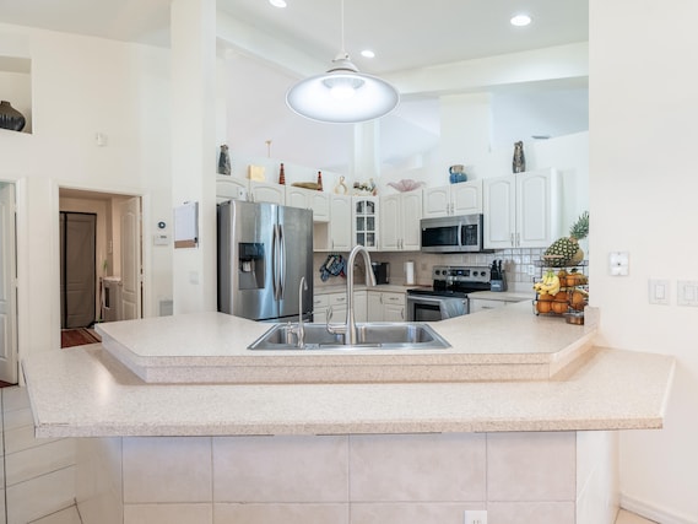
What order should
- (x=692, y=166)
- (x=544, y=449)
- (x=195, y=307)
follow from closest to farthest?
(x=544, y=449) < (x=692, y=166) < (x=195, y=307)

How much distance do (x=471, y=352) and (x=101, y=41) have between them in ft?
15.8

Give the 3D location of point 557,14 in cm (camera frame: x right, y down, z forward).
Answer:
(185, -220, 352)

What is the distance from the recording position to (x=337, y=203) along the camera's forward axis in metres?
4.95

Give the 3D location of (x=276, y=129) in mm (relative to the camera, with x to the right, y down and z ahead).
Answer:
(-1259, -2308, 6971)

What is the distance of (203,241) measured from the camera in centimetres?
335

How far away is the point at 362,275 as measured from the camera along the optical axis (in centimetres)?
565

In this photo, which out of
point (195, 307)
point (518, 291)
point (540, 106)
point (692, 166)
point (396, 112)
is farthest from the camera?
point (396, 112)

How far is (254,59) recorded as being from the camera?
13.9 feet

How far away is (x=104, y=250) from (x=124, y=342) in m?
6.61

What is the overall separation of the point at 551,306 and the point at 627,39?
133 cm

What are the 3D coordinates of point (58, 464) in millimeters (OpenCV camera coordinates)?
(-1755, 1222, 2432)

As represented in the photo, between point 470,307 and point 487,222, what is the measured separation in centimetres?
93

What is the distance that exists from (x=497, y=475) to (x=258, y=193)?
3.45 m

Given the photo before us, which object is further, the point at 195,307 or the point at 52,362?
the point at 195,307

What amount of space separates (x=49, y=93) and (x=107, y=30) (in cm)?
84

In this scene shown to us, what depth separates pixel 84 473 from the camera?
183 cm

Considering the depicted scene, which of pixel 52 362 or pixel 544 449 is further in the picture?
pixel 52 362

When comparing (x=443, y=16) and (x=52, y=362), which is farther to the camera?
(x=443, y=16)

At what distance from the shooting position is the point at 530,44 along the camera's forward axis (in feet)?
13.4

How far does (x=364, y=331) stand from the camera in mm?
2095

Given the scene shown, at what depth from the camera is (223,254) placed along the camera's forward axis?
3.39 metres

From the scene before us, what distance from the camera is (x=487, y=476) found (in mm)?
1240
